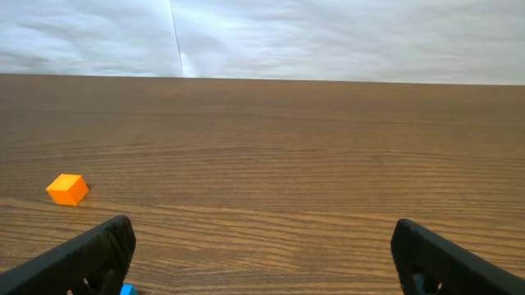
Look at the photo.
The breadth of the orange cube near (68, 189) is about 4.0 centimetres.
